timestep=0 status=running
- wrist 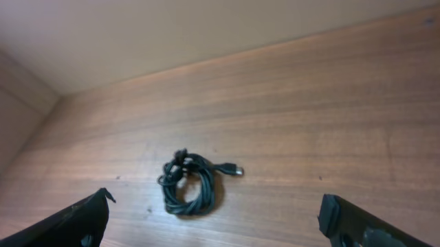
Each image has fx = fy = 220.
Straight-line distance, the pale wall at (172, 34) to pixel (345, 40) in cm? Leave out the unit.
43.7
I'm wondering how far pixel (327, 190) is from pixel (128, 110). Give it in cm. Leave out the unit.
57.8
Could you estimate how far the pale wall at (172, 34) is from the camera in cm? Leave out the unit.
62.1
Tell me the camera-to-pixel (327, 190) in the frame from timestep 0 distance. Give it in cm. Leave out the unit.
32.7
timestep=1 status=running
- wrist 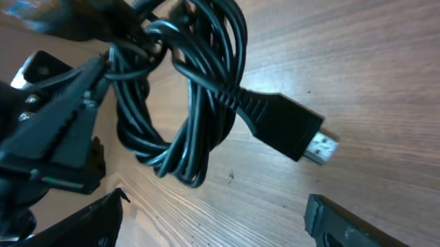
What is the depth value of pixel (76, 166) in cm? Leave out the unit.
16.6
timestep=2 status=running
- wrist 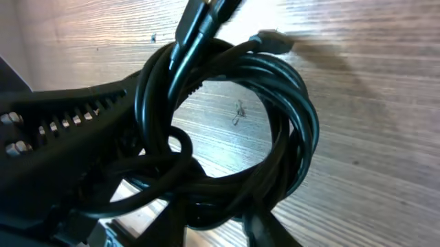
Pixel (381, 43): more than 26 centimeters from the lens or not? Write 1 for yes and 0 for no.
0
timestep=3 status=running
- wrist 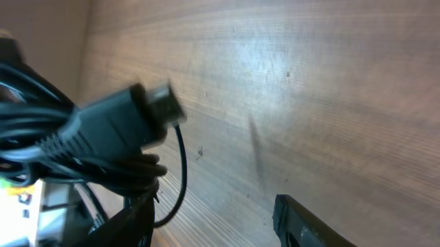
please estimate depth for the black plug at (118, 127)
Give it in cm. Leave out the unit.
11.2
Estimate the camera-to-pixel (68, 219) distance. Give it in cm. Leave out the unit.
225.1
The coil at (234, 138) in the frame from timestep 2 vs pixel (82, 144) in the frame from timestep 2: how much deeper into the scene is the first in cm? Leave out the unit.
12.9
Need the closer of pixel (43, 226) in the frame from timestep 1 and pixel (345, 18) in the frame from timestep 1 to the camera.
pixel (345, 18) in the frame from timestep 1
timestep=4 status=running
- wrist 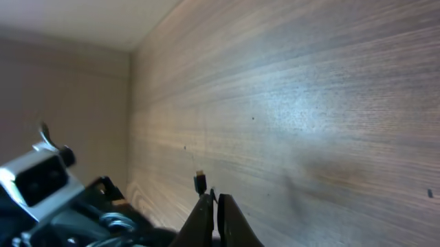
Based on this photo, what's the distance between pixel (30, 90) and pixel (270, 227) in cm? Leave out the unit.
95.8
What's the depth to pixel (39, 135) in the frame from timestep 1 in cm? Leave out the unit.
14.2
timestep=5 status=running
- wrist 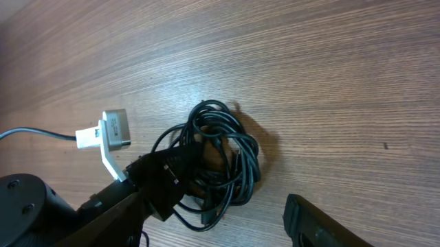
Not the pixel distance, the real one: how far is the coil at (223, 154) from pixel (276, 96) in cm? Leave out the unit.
9.8
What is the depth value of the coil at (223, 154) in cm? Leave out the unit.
28.8
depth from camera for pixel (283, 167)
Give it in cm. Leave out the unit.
26.0
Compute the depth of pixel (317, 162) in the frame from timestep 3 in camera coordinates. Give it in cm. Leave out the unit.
21.8
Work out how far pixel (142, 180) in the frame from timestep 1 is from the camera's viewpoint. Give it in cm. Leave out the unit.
62.0
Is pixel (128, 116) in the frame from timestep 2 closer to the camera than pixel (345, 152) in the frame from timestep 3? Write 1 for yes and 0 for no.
1
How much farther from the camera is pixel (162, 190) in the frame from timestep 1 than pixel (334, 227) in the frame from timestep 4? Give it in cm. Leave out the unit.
28.7
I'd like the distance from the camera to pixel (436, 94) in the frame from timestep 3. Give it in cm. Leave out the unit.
16.3
